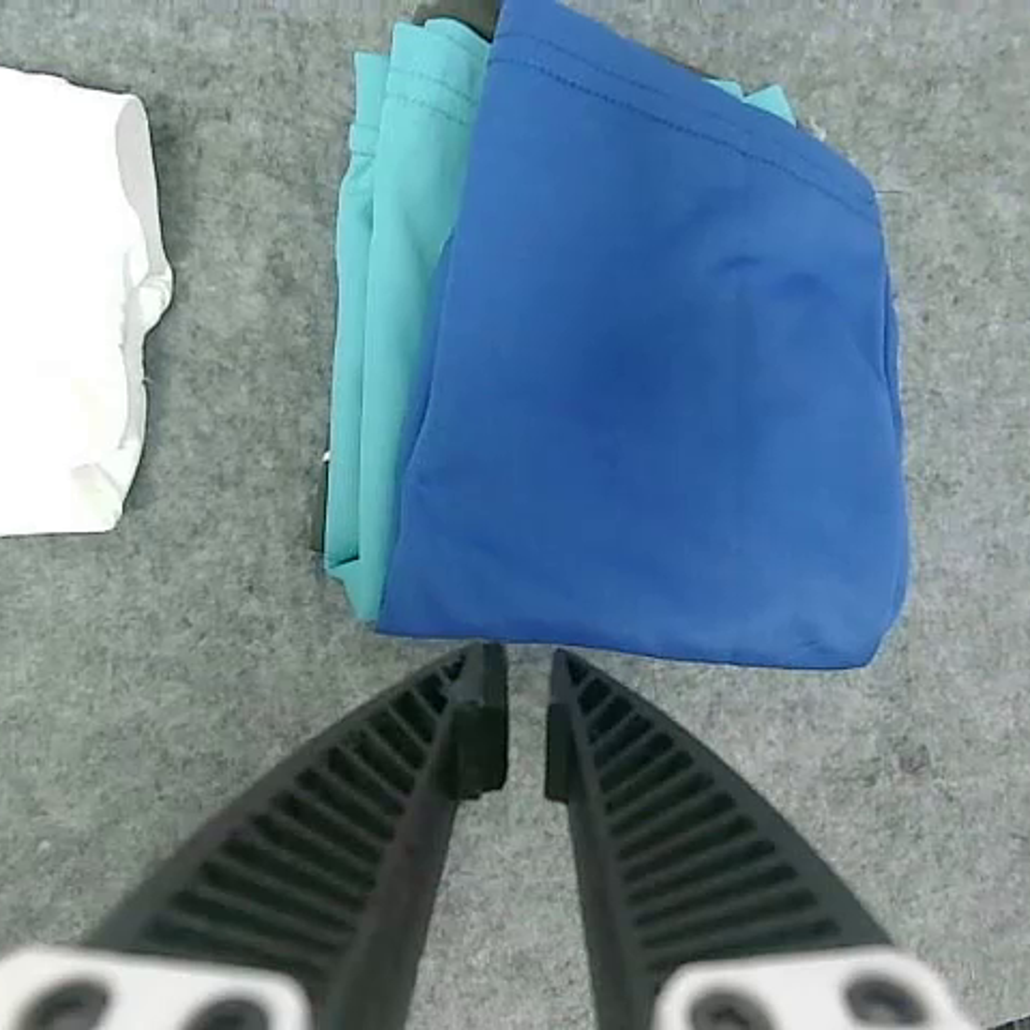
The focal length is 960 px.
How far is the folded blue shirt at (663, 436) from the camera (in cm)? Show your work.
True size: about 16.6 cm
Edges: (635, 651), (710, 87)
Apparent size = sqrt((710 - 635)^2 + (651 - 87)^2) = 569 px
Depth = focal length * true size / apparent size = 960 * 16.6 / 569 = 28.0 cm
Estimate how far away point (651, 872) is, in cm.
9.1
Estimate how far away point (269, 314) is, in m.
0.294
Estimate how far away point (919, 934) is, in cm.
34.8
